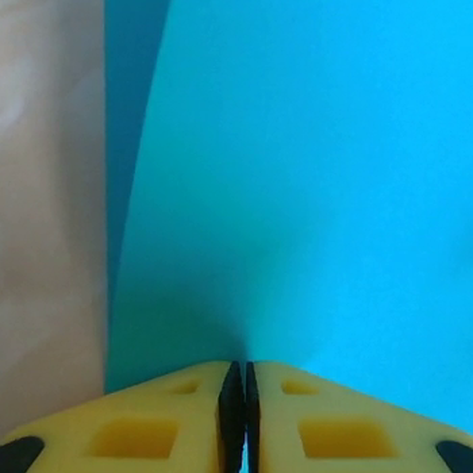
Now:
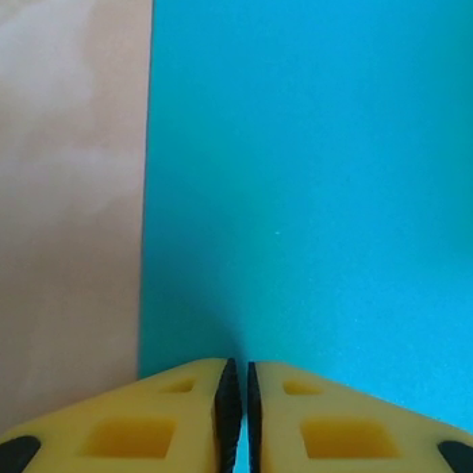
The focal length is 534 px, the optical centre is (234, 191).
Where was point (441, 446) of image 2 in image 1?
on the gripper
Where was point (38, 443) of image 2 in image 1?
on the gripper
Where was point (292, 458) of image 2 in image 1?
on the gripper
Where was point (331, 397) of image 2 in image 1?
on the gripper
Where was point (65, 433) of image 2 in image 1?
on the gripper
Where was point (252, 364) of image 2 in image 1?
on the gripper
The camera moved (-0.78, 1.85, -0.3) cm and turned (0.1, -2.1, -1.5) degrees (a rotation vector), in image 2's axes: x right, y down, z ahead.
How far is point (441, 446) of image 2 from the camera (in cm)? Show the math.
In image 1: it moves with the camera, so can't triangulate
Estimated depth ~ 6.2 cm
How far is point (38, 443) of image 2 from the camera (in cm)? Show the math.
In image 1: it moves with the camera, so can't triangulate
Estimated depth ~ 6.2 cm
